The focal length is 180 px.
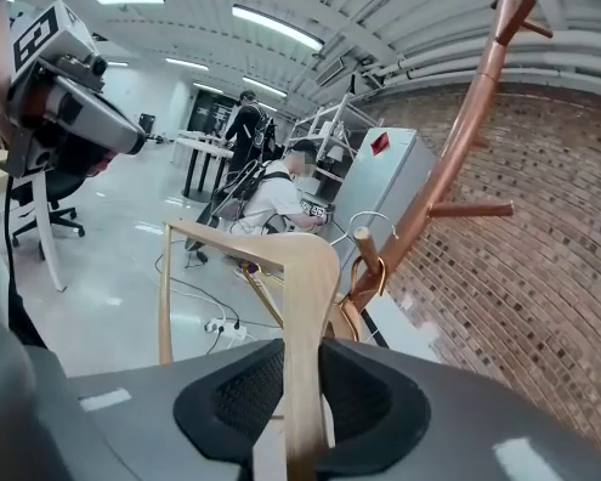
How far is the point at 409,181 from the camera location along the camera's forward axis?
1.12 meters

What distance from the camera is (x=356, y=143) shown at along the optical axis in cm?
257.3

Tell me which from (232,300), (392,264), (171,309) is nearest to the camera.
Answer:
(392,264)

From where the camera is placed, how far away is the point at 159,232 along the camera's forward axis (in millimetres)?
1495

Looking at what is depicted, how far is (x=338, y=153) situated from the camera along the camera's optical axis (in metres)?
2.26

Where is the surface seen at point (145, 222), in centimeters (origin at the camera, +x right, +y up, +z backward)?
(-153.4, 18.7, -150.7)

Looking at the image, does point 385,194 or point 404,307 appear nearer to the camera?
point 385,194

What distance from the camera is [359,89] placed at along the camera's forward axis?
2.49 meters

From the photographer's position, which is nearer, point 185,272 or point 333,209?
point 185,272

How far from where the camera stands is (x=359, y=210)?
4.190ft

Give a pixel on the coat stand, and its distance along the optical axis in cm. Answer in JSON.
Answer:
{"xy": [461, 156], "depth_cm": 16.4}

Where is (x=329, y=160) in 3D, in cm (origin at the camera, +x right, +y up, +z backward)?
(39.8, 109.9, -241.6)

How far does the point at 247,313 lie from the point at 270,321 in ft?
0.54

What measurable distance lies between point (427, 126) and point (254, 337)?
2.40 m

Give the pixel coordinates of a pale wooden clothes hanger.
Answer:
[310,289]

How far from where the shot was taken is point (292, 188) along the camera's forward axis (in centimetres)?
119.5

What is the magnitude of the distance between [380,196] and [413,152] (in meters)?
0.36

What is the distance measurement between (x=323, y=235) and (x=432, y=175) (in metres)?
1.44

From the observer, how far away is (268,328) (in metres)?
1.12
